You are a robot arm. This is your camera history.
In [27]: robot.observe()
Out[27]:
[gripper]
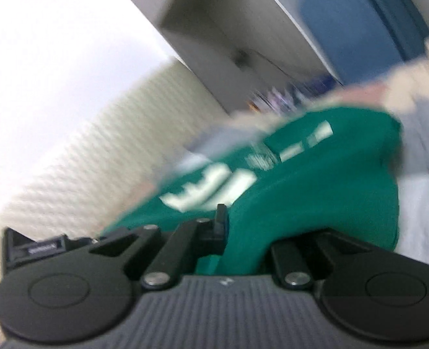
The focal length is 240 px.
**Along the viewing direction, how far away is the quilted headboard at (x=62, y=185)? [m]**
about 0.886m

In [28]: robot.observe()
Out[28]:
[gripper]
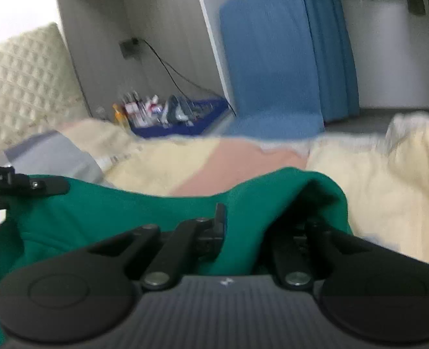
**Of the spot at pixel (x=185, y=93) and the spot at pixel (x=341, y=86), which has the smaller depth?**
the spot at pixel (x=185, y=93)

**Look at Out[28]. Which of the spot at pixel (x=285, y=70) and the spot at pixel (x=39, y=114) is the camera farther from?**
the spot at pixel (x=285, y=70)

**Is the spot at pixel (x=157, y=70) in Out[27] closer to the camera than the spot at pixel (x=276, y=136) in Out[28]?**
no

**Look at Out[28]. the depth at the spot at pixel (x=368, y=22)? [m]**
about 1.250m

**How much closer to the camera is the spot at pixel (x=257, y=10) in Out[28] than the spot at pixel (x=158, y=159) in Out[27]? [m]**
0.250m

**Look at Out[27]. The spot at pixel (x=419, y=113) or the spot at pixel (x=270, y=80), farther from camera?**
the spot at pixel (x=270, y=80)

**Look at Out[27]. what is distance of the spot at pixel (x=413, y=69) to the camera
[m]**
about 0.387m

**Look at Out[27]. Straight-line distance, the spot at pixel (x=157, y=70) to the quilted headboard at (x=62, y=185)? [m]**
about 0.747m

